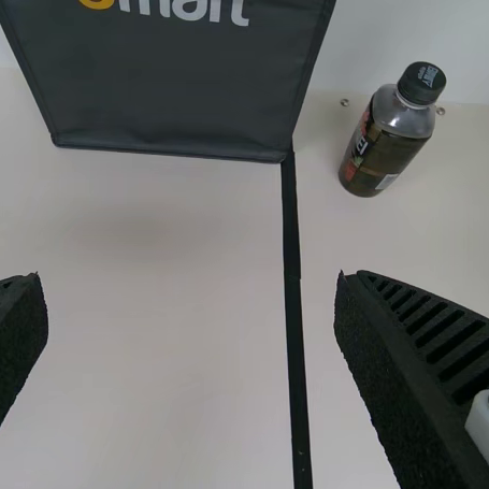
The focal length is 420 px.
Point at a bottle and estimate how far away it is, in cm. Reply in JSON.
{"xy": [389, 133], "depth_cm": 43.1}
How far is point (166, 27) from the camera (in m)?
0.383
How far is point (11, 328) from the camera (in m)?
0.094
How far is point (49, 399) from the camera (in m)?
0.402
